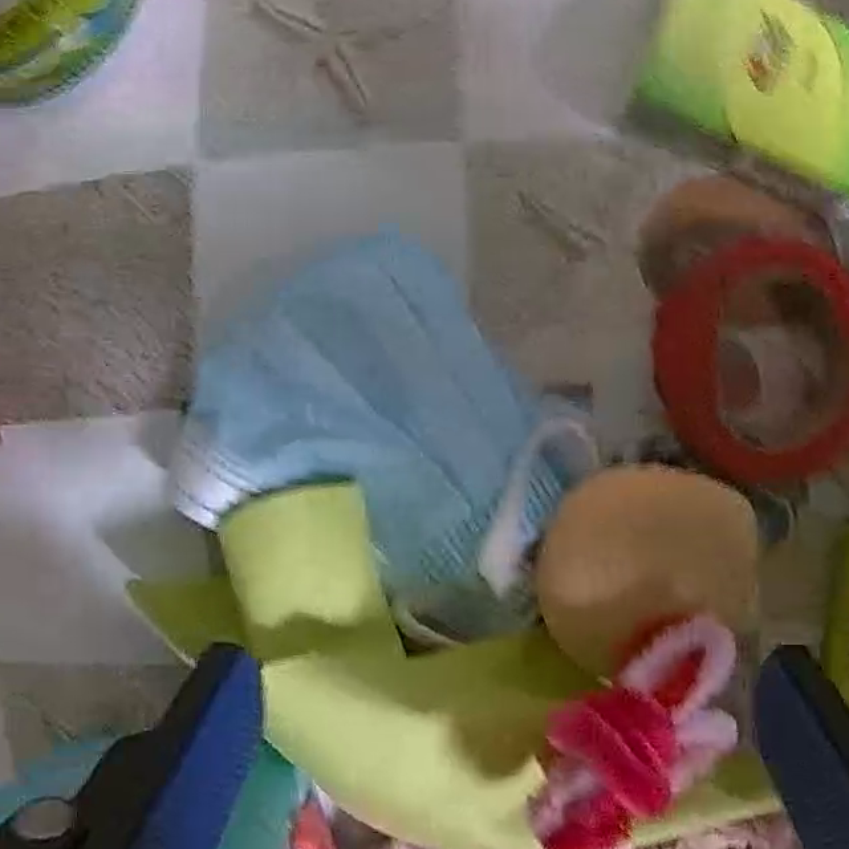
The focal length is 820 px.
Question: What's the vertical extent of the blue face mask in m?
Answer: 0.024 metres

